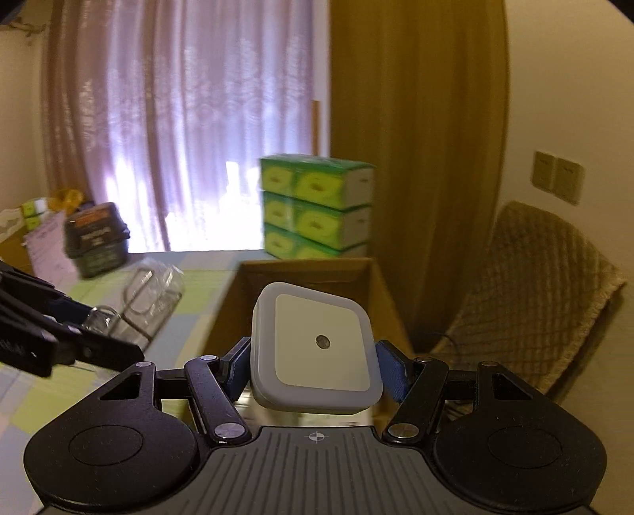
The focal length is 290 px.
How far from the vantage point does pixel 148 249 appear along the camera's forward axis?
1578 mm

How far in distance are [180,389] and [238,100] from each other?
153.8cm

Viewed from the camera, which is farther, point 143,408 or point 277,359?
point 277,359

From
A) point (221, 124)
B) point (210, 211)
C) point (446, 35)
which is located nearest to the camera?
point (446, 35)

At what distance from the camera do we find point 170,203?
4.850 ft

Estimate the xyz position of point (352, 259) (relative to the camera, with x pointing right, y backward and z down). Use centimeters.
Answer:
(5.5, -44.5, -2.2)

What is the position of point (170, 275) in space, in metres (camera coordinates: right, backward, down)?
(-0.347, -0.654, 0.004)

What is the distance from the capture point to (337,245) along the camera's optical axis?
56.4 centimetres

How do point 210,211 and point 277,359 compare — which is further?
point 210,211

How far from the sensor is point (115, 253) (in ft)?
2.188

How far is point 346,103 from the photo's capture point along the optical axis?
605 mm

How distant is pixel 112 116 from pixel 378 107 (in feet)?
4.854

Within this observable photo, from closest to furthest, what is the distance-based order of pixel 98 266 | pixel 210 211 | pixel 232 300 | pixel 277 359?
pixel 277 359 → pixel 232 300 → pixel 98 266 → pixel 210 211

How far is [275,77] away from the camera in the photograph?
1.216 m

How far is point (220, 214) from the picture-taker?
5.131 ft

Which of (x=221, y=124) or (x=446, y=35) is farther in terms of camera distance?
(x=221, y=124)

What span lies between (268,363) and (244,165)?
1.507 metres

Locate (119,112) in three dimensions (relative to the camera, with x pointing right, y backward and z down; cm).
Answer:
(-107.0, -117.8, -88.3)

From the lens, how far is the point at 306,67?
1.185m

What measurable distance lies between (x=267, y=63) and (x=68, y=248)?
1.213 meters

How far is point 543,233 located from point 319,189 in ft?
1.620

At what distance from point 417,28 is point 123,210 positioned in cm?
169.5

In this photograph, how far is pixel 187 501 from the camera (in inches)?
1.41
